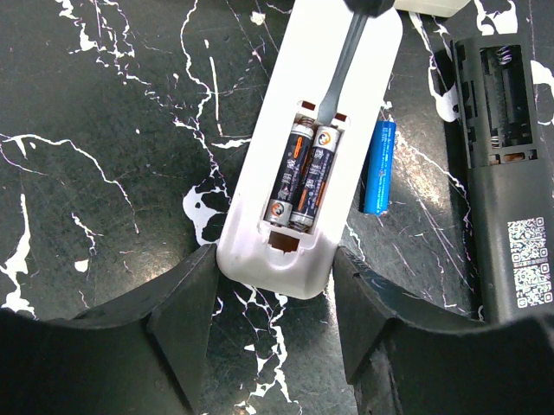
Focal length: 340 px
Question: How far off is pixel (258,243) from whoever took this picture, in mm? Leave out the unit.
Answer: 137

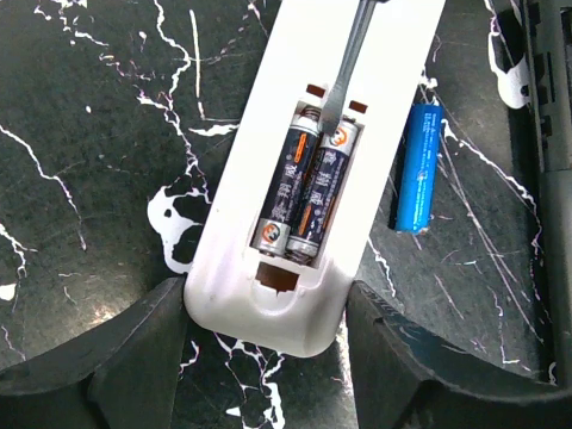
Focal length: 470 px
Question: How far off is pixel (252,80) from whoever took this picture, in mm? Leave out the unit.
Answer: 156

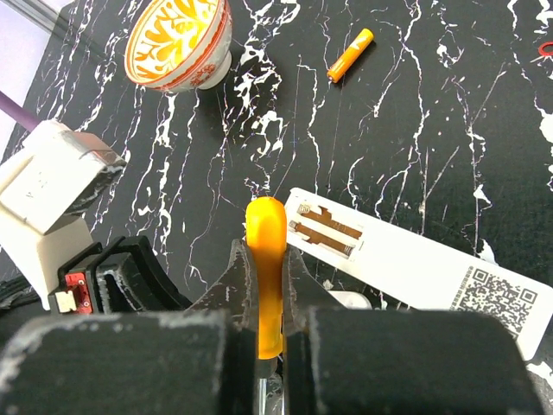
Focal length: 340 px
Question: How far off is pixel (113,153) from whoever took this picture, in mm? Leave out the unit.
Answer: 166

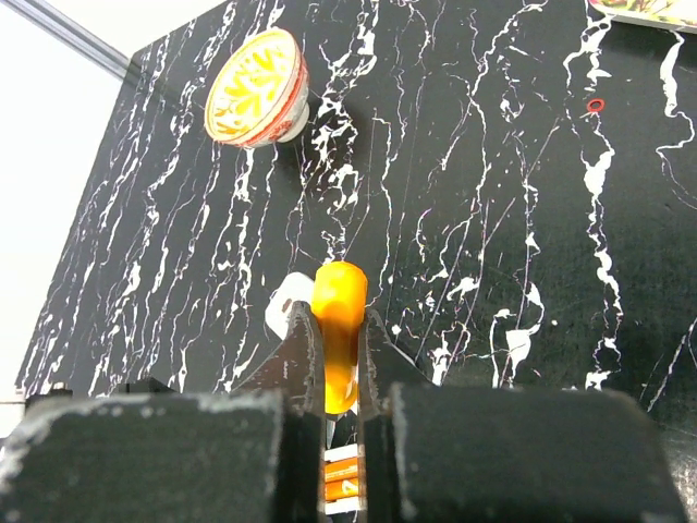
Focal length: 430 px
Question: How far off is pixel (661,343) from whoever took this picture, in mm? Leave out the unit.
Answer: 206

